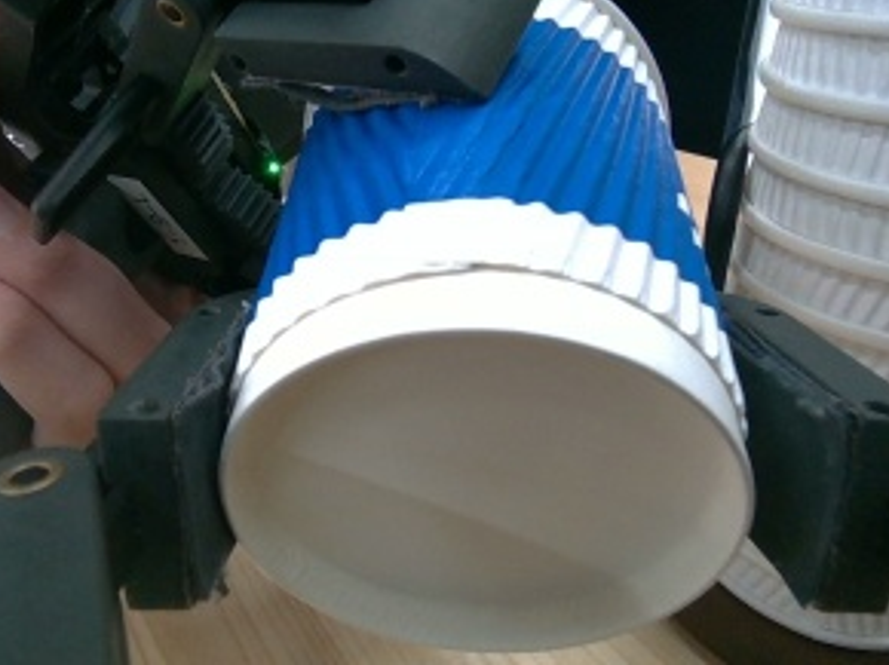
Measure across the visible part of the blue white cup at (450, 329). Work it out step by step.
Real size ≈ 5.1 cm
Edge pixels: (236, 383), (703, 266)
Size in the image = √((703 − 236)² + (383 − 266)²) = 481 px
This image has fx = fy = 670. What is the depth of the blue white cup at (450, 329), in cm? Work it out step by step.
Depth = focal length × real size / size in the image = 670 × 5.1 / 481 = 7.1 cm
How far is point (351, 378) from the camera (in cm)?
6.4
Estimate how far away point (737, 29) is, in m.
1.342
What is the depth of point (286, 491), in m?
0.073
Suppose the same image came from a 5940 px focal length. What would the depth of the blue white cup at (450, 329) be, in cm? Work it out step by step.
Depth = focal length × real size / size in the image = 5940 × 5.1 / 481 = 63.0 cm
